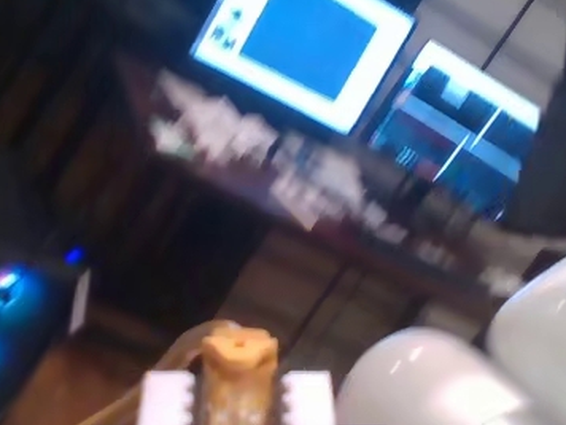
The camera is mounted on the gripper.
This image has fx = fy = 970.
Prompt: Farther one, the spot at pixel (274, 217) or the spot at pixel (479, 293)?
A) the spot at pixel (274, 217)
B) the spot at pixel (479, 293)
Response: B) the spot at pixel (479, 293)

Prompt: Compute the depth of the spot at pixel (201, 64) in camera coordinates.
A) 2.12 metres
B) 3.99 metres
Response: A) 2.12 metres

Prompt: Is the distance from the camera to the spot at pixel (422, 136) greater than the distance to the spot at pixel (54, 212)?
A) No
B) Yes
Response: B) Yes

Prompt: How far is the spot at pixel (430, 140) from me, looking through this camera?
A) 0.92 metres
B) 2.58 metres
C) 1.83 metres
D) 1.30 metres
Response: B) 2.58 metres

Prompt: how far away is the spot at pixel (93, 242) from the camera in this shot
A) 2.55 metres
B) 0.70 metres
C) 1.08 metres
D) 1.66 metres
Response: A) 2.55 metres

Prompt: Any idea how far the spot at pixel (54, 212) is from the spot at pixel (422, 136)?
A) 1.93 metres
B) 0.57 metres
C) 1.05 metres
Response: C) 1.05 metres

